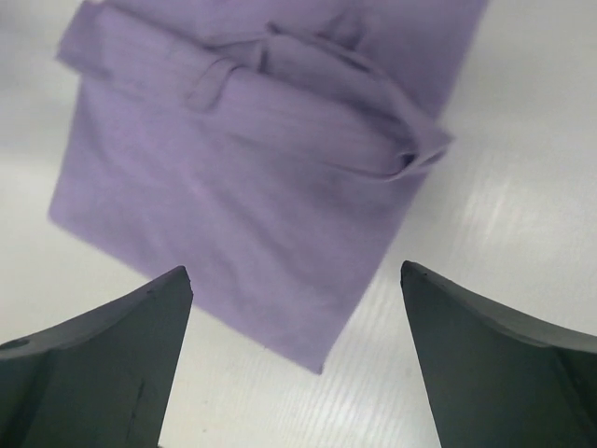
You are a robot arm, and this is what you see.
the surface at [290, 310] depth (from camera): 26.3 cm
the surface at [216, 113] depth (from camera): 25.2 cm
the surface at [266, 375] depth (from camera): 28.1 cm
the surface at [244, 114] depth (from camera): 24.7 cm
